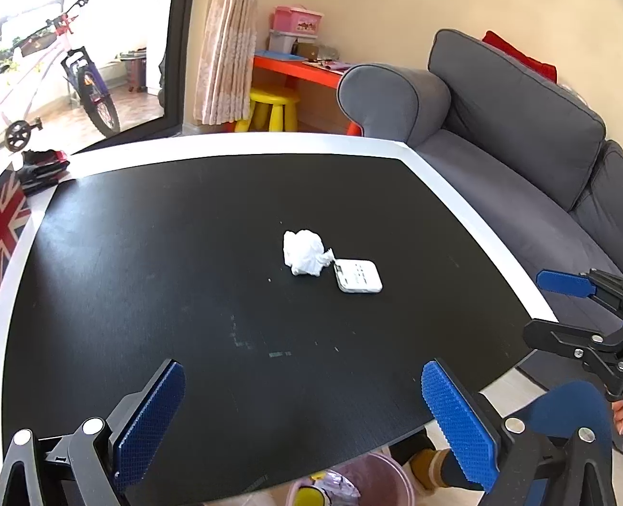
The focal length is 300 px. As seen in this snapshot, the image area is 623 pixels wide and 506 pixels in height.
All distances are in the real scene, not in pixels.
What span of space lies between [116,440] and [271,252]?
0.866 feet

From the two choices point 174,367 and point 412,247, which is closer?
point 174,367

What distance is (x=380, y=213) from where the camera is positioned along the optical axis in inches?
16.29

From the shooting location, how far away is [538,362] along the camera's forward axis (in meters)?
0.737

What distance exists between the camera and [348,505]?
1.473ft

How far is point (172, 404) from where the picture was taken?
0.295 ft

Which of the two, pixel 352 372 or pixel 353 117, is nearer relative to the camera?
pixel 352 372

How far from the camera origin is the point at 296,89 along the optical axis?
1.565 m

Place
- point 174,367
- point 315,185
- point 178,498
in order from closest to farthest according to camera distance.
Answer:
point 174,367 → point 178,498 → point 315,185

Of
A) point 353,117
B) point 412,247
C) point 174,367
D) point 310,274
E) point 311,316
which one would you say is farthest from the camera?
point 353,117

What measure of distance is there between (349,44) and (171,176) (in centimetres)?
145.8

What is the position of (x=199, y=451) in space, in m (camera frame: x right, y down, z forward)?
(-0.079, 0.139, 0.163)

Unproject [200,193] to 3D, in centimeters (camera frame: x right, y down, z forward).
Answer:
(-14.4, -8.1, 36.3)

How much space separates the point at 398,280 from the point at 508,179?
0.793 m

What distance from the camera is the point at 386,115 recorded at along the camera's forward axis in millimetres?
669

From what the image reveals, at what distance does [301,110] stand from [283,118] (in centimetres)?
27.1

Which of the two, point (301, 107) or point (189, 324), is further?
point (301, 107)

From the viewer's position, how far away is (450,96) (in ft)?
3.072

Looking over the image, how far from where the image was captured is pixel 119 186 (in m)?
0.347

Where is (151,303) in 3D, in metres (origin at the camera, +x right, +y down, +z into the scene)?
(-0.146, 0.043, 0.238)

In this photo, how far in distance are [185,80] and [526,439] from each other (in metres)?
1.645

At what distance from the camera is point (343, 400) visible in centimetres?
21.5

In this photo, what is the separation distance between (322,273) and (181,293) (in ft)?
0.471
